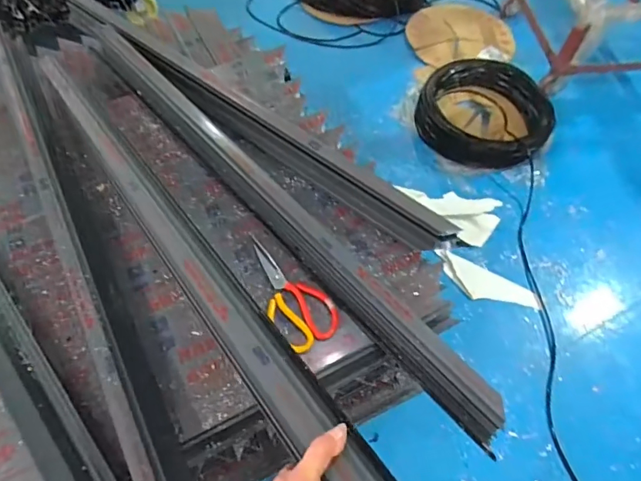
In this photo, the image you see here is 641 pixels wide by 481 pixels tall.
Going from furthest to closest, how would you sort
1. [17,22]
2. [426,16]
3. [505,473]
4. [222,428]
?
[426,16], [17,22], [505,473], [222,428]

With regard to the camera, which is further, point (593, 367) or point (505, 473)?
point (593, 367)

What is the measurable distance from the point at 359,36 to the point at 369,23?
84mm

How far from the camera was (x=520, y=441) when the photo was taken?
1.170 m

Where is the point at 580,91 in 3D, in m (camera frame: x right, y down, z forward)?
(1.022, -0.586, 1.804)

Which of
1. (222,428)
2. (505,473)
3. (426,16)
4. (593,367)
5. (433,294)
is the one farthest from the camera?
(426,16)

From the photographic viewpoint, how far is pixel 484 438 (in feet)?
2.050

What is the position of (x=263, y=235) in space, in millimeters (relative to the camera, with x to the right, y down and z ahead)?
(-100, -9, 795)

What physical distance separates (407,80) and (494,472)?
1413mm

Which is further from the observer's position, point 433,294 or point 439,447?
point 439,447

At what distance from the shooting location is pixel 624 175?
159.3 cm

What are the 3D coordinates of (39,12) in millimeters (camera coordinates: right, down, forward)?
(-967, -784, 1567)

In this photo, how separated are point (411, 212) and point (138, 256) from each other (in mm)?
468

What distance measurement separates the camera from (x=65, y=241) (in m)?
0.703

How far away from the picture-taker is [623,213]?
1.529 metres

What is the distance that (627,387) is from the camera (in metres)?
1.254

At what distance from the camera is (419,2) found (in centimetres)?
206.6

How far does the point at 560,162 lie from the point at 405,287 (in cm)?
117.5

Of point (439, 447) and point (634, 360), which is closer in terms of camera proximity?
point (439, 447)

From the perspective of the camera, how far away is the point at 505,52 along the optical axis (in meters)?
1.922

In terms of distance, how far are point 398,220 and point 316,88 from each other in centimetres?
120.6

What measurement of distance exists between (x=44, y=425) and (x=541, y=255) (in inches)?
54.31

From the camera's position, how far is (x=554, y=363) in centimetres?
129.2
